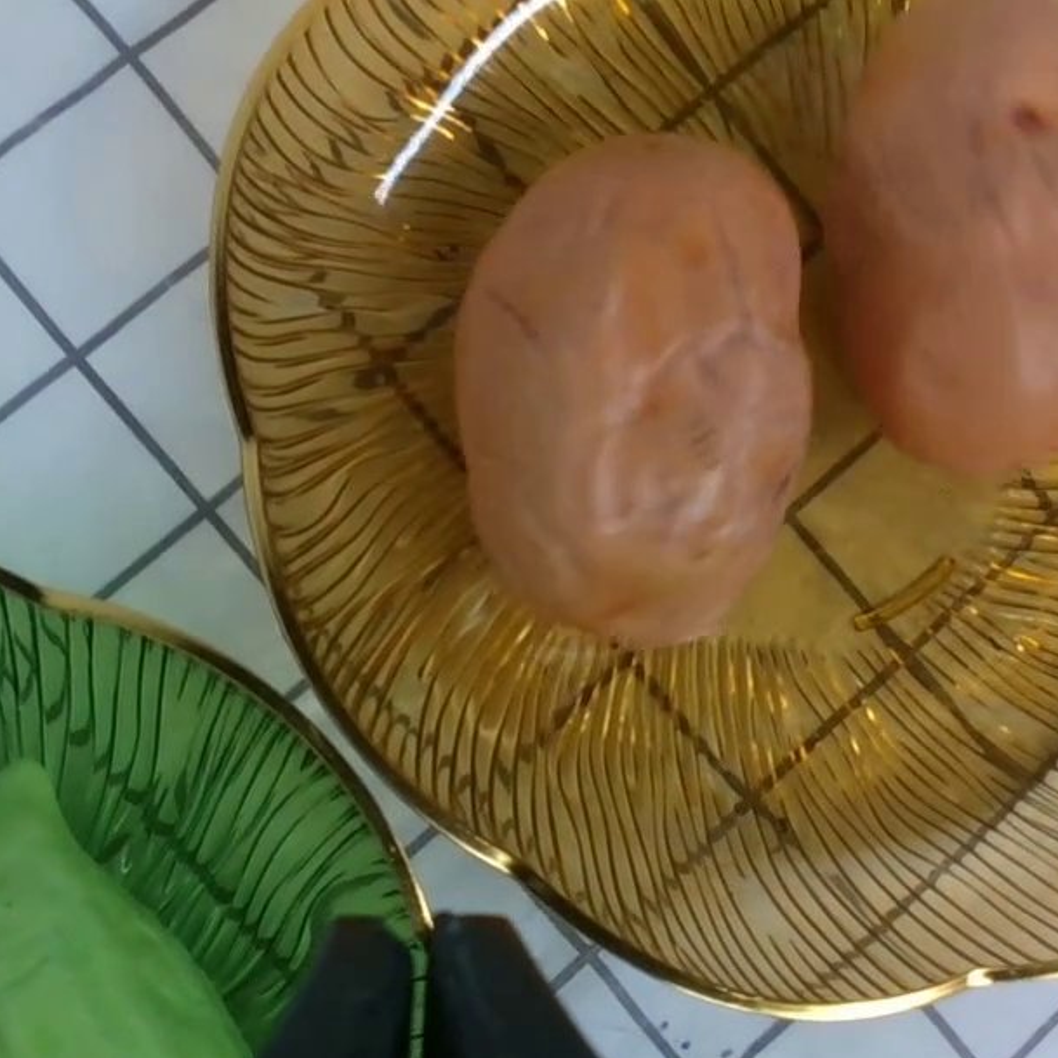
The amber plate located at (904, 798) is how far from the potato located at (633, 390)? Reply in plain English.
My estimate is 12.2 cm.
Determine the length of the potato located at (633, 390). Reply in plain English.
I'd say 9.4 cm.
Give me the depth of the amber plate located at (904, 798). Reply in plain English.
The depth is 33.6 cm.
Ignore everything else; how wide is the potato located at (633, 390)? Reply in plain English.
About 6.4 cm across.
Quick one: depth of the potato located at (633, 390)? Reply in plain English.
About 27.1 cm from the camera.
